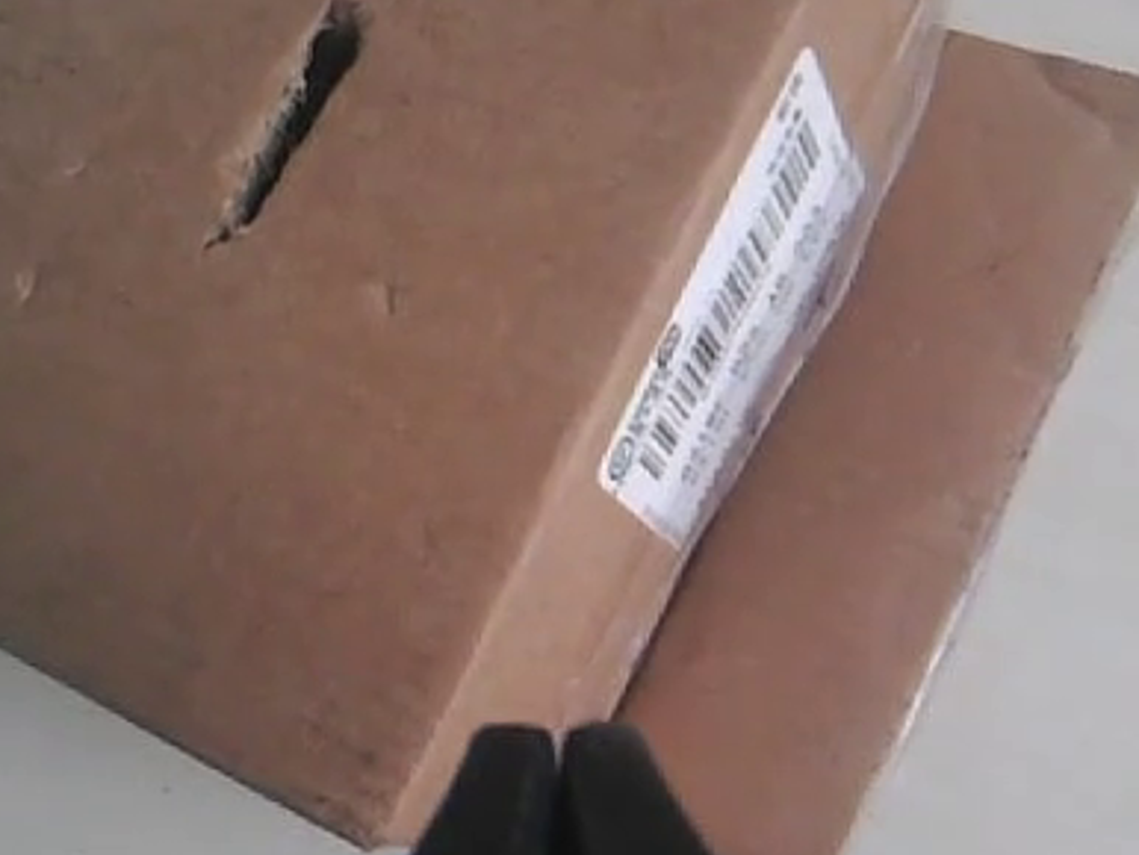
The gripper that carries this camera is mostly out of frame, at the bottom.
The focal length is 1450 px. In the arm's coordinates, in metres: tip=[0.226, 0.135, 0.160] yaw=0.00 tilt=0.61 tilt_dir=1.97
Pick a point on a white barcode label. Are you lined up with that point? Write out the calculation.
White barcode label: at (733, 296)
Where the gripper would land if lowered vertically: (771, 766)
Offset right in the picture ≈ 0.002 m
Offset up in the picture ≈ 0.078 m
Picture right, in the arm's axes = (cos(yaw), sin(yaw)) = (cos(0.00), sin(0.00)) = (1.000, 0.000)
Picture up, in the arm's axes = (-sin(yaw), cos(yaw)) = (0.000, 1.000)
Move = offset right · picture right + offset up · picture up = 0.002 · (1.000, 0.000) + 0.078 · (0.000, 1.000) = (0.002, 0.078) m
Target = tip + move = (0.226, 0.135) + (0.002, 0.078) = (0.228, 0.213) m
Length of the move = √(0.002² + 0.078²) = 0.078 m
Lined up (within 0.02 m)? 0.078 ≥ 0.02, so no
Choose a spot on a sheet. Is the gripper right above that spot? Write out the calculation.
Sheet: at (913, 458)
Where the gripper would land if lowered vertically: (771, 766)
Offset right in the picture ≈ 0.030 m
Offset up in the picture ≈ 0.065 m
Picture right, in the arm's axes = (cos(yaw), sin(yaw)) = (cos(0.00), sin(0.00)) = (1.000, 0.000)
Picture up, in the arm's axes = (-sin(yaw), cos(yaw)) = (0.000, 1.000)
Move = offset right · picture right + offset up · picture up = 0.030 · (1.000, 0.000) + 0.065 · (0.000, 1.000) = (0.030, 0.065) m
Target = tip + move = (0.226, 0.135) + (0.030, 0.065) = (0.256, 0.200) m
Length of the move = √(0.030² + 0.065²) = 0.072 m
Lined up (within 0.02 m)? 0.072 ≥ 0.02, so no
